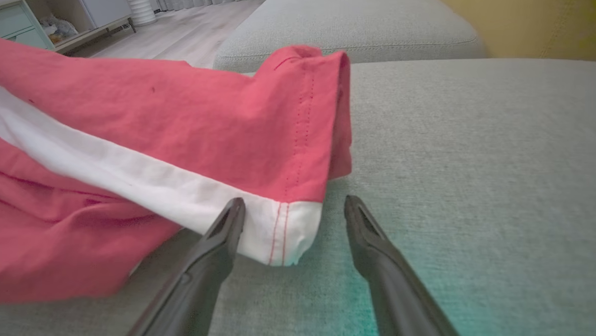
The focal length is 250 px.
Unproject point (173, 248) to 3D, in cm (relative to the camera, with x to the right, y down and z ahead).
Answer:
(-6.5, 4.2, 12.3)

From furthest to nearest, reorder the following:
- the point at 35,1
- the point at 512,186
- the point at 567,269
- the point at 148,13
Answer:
1. the point at 148,13
2. the point at 35,1
3. the point at 512,186
4. the point at 567,269

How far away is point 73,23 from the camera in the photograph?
208.5 cm

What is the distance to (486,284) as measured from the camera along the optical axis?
101mm

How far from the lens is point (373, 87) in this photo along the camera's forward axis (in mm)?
239

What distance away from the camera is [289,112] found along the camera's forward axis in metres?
0.112

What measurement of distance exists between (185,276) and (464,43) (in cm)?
58.4

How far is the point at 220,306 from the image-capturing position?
102mm

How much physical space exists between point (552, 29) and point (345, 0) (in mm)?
429

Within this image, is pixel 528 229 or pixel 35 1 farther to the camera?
pixel 35 1

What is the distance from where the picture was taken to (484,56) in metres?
0.479

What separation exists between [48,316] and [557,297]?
0.227 metres

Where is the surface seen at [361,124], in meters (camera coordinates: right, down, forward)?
(0.047, -0.032, 0.189)

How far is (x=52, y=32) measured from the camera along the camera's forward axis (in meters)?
1.888

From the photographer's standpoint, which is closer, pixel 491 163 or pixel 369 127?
pixel 491 163

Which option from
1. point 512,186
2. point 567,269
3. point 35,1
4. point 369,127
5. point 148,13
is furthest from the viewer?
point 148,13

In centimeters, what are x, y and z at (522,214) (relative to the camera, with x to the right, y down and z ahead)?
(11.3, 2.3, 12.3)

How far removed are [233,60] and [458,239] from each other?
0.521 metres

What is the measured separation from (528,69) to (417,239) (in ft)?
0.894

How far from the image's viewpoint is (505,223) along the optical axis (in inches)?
4.72

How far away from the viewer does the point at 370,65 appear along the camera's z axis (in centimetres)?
29.3

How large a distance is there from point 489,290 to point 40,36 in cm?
265.2

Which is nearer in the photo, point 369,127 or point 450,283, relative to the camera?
point 450,283
